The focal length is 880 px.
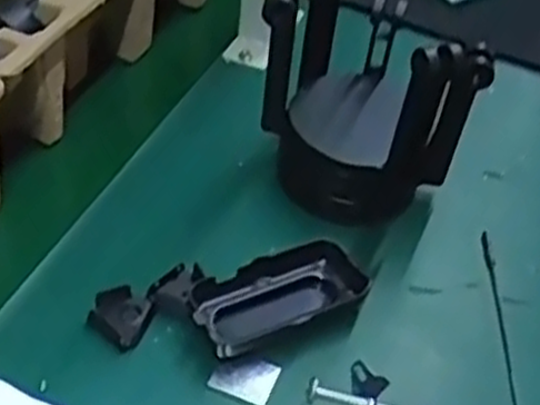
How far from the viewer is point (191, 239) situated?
0.591 meters

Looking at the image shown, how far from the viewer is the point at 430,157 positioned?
628 millimetres

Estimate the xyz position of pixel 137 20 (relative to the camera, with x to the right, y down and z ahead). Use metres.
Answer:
(-0.112, -0.153, 0.732)

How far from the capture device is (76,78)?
71.9 centimetres

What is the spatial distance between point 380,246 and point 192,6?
322 mm

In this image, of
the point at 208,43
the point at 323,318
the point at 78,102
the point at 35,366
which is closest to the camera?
the point at 35,366

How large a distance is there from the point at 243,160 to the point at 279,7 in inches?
4.74

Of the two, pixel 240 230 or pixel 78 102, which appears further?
pixel 78 102

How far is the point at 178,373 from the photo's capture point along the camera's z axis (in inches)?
20.65

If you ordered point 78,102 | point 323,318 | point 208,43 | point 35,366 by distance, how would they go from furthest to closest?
point 208,43
point 78,102
point 323,318
point 35,366

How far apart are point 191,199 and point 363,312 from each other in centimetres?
14.4

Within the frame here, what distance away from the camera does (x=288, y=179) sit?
64.1cm

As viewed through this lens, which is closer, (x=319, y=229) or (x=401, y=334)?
(x=401, y=334)

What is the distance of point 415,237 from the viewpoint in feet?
2.114

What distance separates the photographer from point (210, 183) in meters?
0.622

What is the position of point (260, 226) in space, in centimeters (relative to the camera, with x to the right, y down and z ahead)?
(-0.7, 1.7, 62.0)

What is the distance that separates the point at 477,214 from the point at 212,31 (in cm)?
32.3

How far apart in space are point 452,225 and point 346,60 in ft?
0.472

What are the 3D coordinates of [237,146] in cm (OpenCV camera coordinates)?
(-2.4, -4.1, 64.5)

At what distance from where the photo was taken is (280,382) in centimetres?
52.3

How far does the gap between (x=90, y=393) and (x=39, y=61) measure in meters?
0.243

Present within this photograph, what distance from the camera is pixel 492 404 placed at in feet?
1.758
